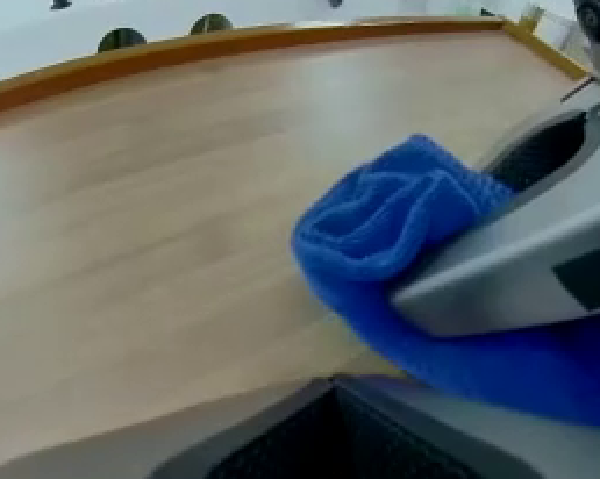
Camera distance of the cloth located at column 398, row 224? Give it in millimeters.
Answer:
Roughly 111 millimeters.
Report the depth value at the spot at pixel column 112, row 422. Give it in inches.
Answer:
Roughly 4.3 inches.
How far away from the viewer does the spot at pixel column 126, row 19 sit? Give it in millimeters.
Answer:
Roughly 609 millimeters.
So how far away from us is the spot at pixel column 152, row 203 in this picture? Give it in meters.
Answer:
Roughly 0.159 meters.
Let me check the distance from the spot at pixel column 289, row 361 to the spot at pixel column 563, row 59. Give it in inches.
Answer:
Roughly 17.2 inches.
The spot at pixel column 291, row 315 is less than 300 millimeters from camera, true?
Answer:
Yes.
